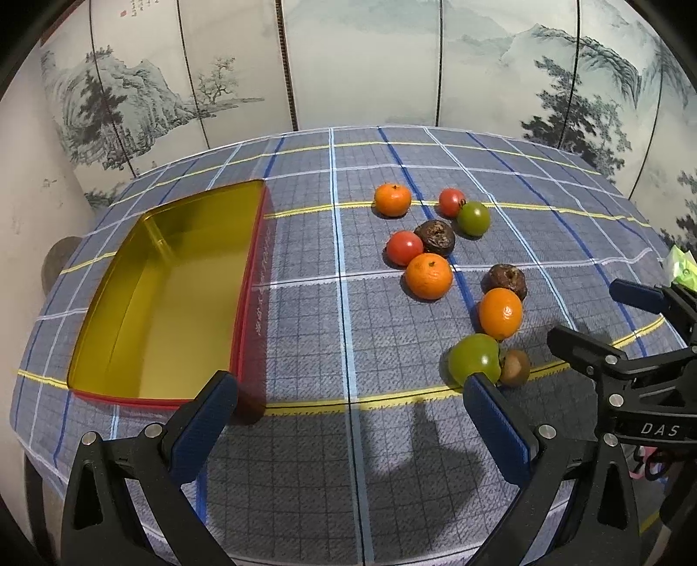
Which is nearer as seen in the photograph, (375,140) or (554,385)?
(554,385)

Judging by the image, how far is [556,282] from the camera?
0.210 meters

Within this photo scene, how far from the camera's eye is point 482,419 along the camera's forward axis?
82mm

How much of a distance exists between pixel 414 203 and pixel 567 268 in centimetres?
19.6

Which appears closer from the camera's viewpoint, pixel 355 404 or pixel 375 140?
pixel 355 404

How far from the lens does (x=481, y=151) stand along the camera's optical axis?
1.365 feet

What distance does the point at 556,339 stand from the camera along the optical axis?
0.114 meters

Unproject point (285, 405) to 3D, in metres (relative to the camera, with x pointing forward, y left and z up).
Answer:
(0.161, 0.042, -0.072)

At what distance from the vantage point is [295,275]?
0.231 metres

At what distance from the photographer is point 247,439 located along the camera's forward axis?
0.145 meters

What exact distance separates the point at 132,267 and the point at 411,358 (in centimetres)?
30.3

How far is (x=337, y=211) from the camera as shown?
0.947 feet

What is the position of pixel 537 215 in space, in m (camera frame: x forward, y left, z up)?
(0.281, -0.250, 0.105)

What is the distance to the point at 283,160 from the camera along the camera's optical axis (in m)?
0.400

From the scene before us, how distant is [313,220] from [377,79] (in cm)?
71.6

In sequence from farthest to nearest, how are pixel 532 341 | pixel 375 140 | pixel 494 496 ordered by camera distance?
pixel 375 140, pixel 532 341, pixel 494 496

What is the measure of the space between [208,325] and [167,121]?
1208 mm
